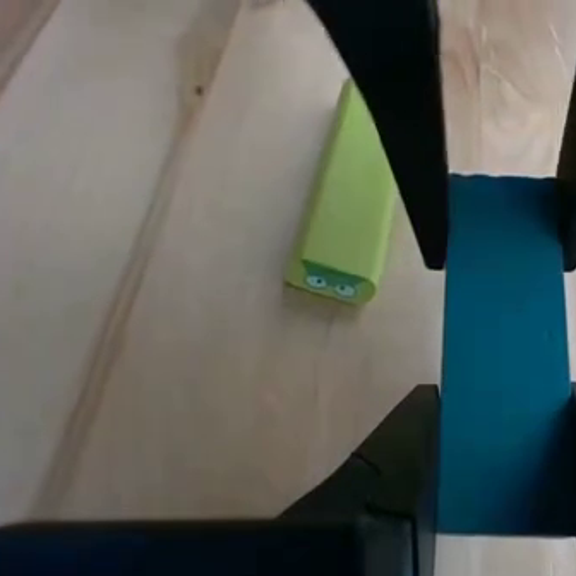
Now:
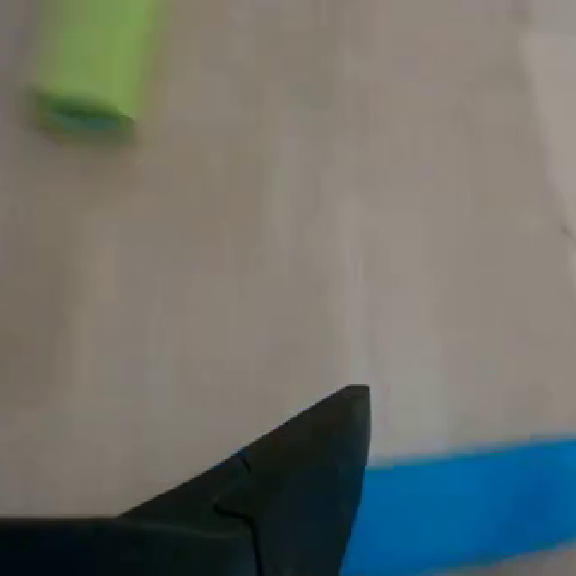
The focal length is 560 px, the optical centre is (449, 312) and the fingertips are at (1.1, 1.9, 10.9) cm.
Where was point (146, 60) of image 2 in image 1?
[388, 237]
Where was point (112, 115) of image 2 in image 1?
[359, 283]
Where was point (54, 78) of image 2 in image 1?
[309, 250]
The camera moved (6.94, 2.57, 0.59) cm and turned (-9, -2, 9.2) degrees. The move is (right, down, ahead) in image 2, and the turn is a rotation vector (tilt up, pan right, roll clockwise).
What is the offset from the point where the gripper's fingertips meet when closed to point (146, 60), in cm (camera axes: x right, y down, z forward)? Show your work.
Same point in image 1: (388, 237)
Lens distortion: small
With the camera's turn undone = (388, 237) rotated by (9, 2, -9.2) degrees = (387, 155)
Shift in x = 387 − 146 = 241 px
Pixels from centre = 387 − 449 = -62 px
Depth = (focal length × move right − pixels from centre × move ahead) / shift = (560 × 6.94 − (-62) × 0.59) / 241 = (3886.4 − (-36.58)) / 241 = 3922.98 / 241 = 16.3 cm
Right of the camera = (x − centre x) × depth / focal length = (146 − 449) × 16.3 / 560 = -8.8 cm
Down from the camera = (y − centre y) × depth / focal length = (60 − 312) × 16.3 / 560 = -7.3 cm
Offset = (right, down, depth) − fingertips = (-8.8, -7.3, 16.3) − (1.1, 1.9, 10.9) = (-9.9, -9.2, 5.4) cm
Would the fingertips close on that exact spot? no
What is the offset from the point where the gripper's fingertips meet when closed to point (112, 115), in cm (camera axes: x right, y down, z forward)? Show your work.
Same point in image 1: (359, 283)
Lens distortion: small
With the camera's turn undone = (359, 283) rotated by (9, 2, -9.2) degrees = (367, 208)
Shift in x = 367 − 112 = 255 px
Pixels from centre = 367 − 449 = -82 px
Depth = (focal length × move right − pixels from centre × move ahead) / shift = (560 × 6.94 − (-82) × 0.59) / 255 = (3886.4 − (-48.38)) / 255 = 3934.78 / 255 = 15.4 cm
Right of the camera ≈ -9.4 cm
Down from the camera ≈ -5.5 cm
Offset = (right, down, depth) − fingertips = (-9.4, -5.5, 15.4) − (1.1, 1.9, 10.9) = (-10.5, -7.4, 4.5) cm
Would the fingertips close on that exact spot? no
